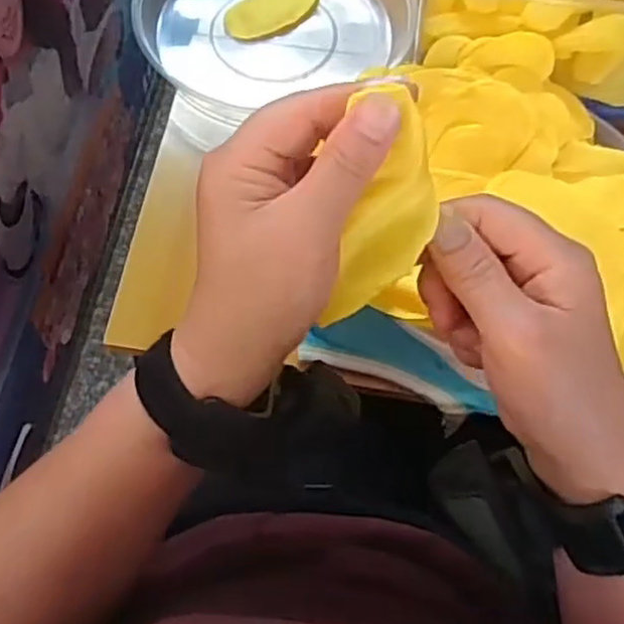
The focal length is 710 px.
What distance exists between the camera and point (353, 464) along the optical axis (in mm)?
569

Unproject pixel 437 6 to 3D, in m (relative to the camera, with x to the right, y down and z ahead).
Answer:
(0.091, -0.226, 0.513)

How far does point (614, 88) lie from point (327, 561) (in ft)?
1.264

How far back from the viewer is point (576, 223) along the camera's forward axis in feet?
1.514

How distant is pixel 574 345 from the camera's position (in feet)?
0.981

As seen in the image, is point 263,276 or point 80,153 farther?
point 80,153

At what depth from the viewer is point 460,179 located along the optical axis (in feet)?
1.605

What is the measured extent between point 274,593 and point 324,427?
20.5cm

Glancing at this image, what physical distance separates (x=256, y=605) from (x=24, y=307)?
0.498 metres

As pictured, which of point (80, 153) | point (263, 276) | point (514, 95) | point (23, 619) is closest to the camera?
point (263, 276)

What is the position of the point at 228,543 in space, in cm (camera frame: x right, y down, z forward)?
(-4.7, 12.5, 40.5)

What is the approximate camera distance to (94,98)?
32.49 inches

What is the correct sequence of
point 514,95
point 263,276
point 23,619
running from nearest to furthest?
point 263,276 → point 23,619 → point 514,95

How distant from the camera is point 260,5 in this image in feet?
1.998

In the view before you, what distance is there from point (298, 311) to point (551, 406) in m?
0.107

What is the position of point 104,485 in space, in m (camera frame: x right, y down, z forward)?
(-0.098, 0.079, 0.336)

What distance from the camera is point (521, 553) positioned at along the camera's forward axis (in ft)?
1.162

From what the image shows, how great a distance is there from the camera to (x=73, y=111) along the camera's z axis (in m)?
0.772

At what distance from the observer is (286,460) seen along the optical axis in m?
0.568

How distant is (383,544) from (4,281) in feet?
1.531

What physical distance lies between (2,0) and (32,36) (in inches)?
2.79

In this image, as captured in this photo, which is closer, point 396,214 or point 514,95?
point 396,214

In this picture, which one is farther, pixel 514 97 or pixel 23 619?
pixel 514 97
